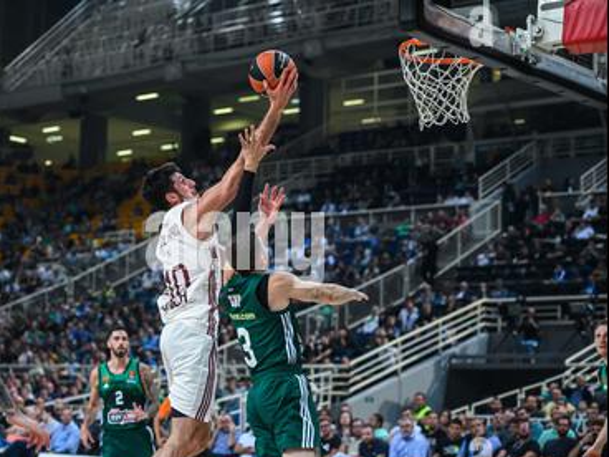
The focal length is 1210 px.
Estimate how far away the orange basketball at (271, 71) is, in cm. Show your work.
Opposite edges: (285, 52), (254, 91)
Actual span ≈ 32.1 cm
Span in pixels = √((285 − 254)² + (91 − 52)²) = 50 px
Distance = focal length × actual span ÷ span in pixels = 1210 × 32.1 ÷ 50 = 776.8 cm
